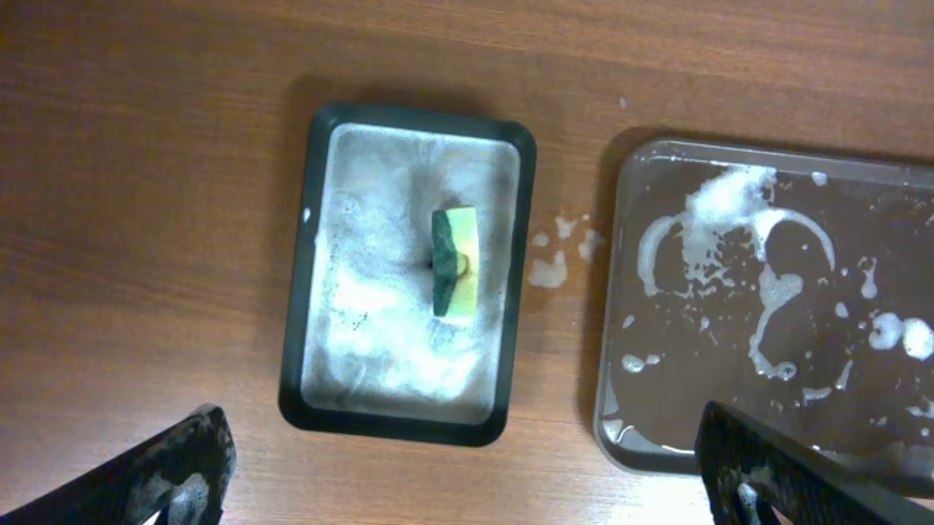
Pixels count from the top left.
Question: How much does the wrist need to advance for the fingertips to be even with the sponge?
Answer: 0.280 m

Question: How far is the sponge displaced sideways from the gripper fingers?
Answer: 0.009 m left

